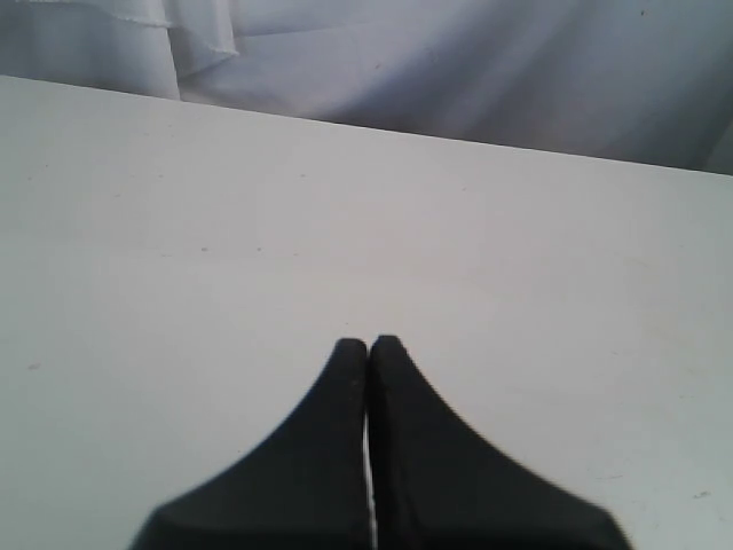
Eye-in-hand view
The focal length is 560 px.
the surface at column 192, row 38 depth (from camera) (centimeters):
81
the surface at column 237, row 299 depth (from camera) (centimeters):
40
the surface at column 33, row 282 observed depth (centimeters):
40
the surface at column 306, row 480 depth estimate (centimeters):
6
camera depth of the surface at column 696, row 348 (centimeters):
40
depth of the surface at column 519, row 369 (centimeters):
37
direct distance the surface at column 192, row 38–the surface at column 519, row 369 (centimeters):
68
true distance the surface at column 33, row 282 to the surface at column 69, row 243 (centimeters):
5
